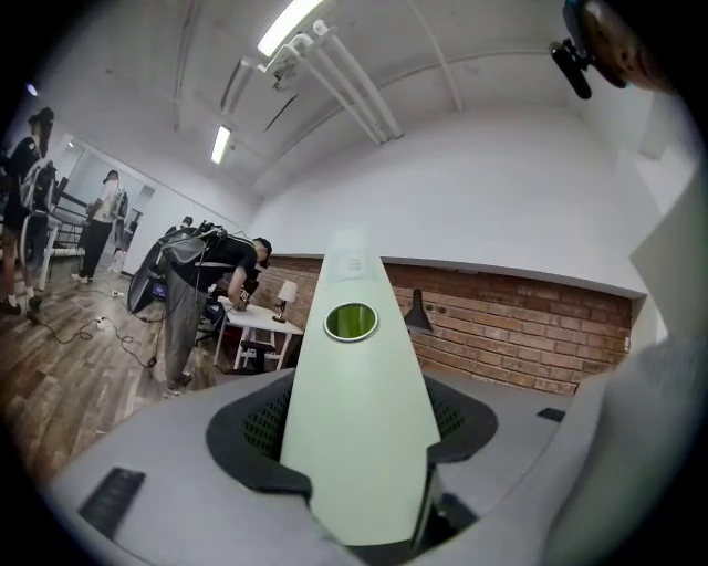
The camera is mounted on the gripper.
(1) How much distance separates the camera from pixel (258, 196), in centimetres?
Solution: That's 383.6 centimetres.
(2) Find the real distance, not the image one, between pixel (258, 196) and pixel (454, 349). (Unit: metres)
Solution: Roughly 5.145 metres.
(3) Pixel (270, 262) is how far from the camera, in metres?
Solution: Its depth is about 2.403 metres.
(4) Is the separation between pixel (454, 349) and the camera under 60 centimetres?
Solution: No.
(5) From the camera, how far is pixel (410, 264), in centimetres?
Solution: Roughly 103.2 centimetres.
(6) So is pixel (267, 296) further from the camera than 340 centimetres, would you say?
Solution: No.
